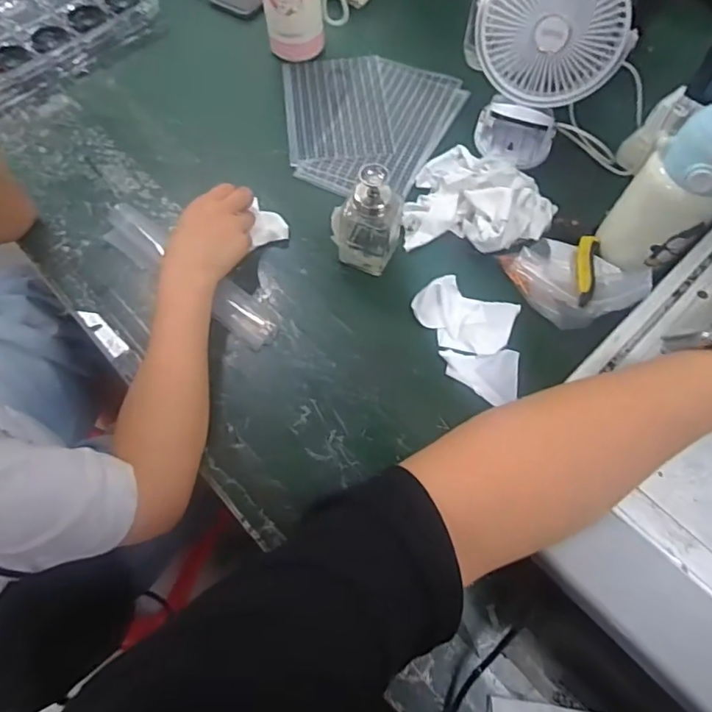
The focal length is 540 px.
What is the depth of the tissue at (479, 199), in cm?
59.8
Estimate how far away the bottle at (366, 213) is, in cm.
54.1
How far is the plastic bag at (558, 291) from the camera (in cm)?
56.3
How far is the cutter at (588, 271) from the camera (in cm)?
56.4
